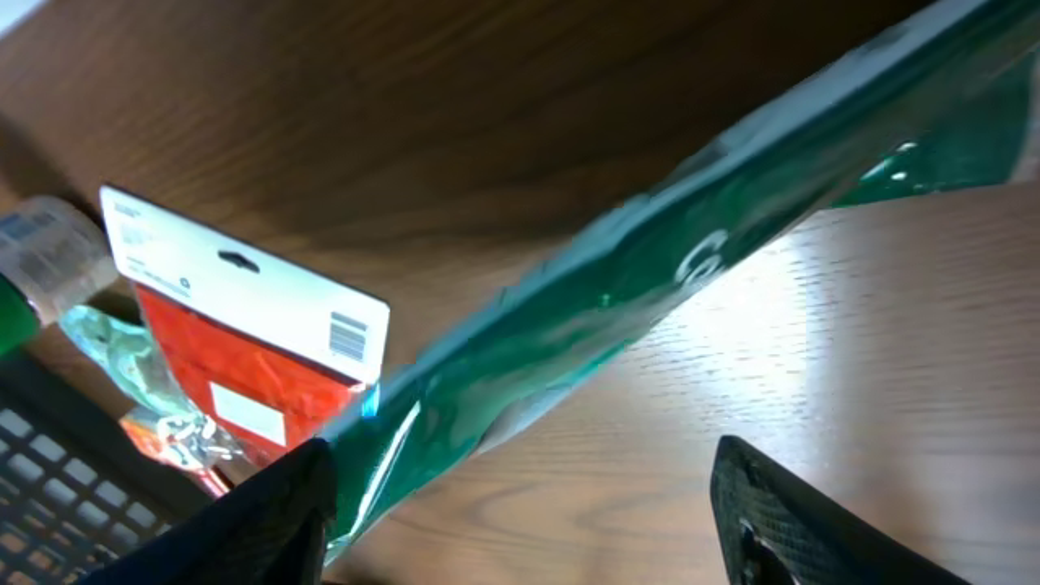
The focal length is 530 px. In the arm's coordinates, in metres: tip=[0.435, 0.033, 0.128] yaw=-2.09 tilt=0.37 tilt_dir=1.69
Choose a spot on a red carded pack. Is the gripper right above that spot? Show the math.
Red carded pack: at (246, 358)
Going straight down, the gripper lands at: (627, 171)
Offset right in the image ≈ -0.232 m
Offset up in the image ≈ -0.162 m
Image right, in the arm's axes = (cos(yaw), sin(yaw)) = (cos(-2.09), sin(-2.09)) = (-0.496, -0.868)
Image up, in the arm's axes = (-sin(yaw), cos(yaw)) = (0.868, -0.496)
Move = offset right * image right + offset up * image up = -0.232 * (-0.496, -0.868) + (-0.162) * (0.868, -0.496) = (-0.026, 0.282) m
Target = tip + move = (0.435, 0.033) + (-0.026, 0.282) = (0.409, 0.315) m
Length of the move = sqrt((-0.026)^2 + 0.282^2) = 0.283 m
Lined up (within 0.02 m)? 0.283 >= 0.02, so no
